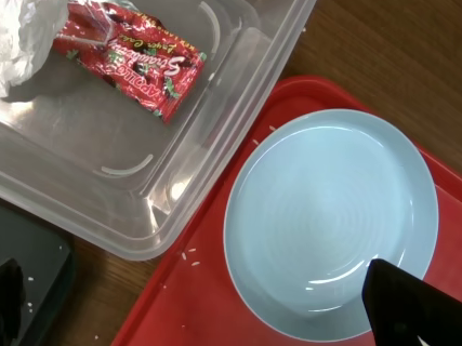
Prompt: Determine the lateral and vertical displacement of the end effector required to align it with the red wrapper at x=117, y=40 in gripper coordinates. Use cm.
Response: 5.3cm left / 3.7cm up

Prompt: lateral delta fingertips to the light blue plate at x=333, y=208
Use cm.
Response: 11.5cm right

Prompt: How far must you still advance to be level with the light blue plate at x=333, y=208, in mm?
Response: 174mm

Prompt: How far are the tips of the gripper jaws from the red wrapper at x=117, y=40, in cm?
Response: 18.3cm

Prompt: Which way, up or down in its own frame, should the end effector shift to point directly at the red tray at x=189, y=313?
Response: down

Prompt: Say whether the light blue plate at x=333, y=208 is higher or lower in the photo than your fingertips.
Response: higher

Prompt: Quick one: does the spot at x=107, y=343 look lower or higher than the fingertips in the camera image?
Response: lower

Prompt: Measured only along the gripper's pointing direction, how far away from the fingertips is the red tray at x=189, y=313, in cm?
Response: 12.2cm

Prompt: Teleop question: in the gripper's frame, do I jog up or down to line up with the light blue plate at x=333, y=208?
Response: down

